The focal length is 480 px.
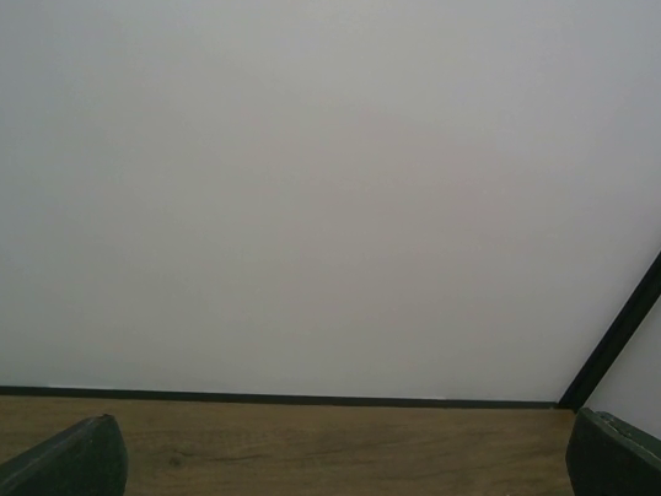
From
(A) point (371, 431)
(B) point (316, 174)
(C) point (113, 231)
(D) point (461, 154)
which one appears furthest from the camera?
(A) point (371, 431)

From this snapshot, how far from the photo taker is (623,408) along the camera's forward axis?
853 mm

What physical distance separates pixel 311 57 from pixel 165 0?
0.14 m

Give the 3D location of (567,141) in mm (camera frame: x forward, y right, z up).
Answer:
(645, 320, 144)

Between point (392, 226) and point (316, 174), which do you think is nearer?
point (316, 174)

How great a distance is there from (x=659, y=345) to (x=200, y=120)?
0.84 m

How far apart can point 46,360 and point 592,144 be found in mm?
750

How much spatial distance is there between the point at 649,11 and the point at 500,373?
1.895 ft

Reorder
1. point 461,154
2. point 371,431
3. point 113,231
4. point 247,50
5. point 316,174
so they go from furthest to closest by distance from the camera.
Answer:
point 371,431 → point 461,154 → point 316,174 → point 113,231 → point 247,50

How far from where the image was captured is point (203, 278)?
0.56 meters

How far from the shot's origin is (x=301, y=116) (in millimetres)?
515

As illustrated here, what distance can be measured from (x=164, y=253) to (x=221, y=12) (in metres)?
0.25

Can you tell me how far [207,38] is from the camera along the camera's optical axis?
454 millimetres

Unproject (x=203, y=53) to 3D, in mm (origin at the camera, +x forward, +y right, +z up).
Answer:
(458, -119, 181)

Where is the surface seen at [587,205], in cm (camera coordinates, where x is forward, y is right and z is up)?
(71.3, 38.7, 6.4)

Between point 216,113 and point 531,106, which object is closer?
point 216,113

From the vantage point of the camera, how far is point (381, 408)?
0.71 m

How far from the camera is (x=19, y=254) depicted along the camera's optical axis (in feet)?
1.60

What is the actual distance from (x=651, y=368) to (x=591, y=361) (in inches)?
4.04

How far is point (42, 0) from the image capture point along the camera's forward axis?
1.326ft

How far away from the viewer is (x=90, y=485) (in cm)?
8.3

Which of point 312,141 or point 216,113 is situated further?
point 312,141

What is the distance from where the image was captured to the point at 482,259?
2.278 feet
